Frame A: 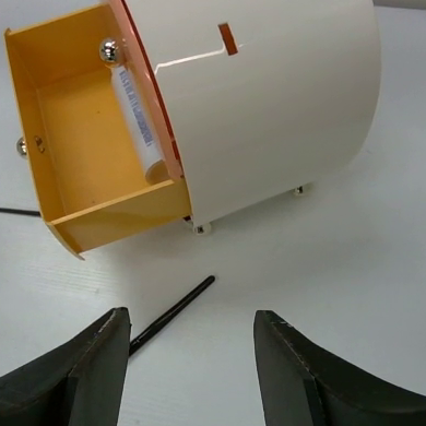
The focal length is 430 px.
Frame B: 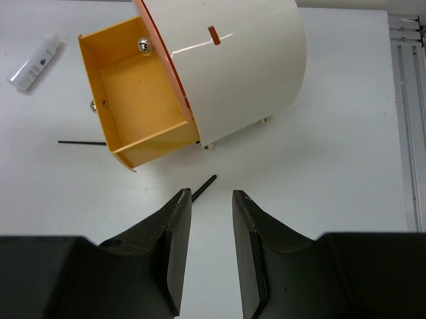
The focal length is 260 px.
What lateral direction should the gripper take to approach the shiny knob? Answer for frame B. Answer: Left
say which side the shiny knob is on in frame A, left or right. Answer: Left
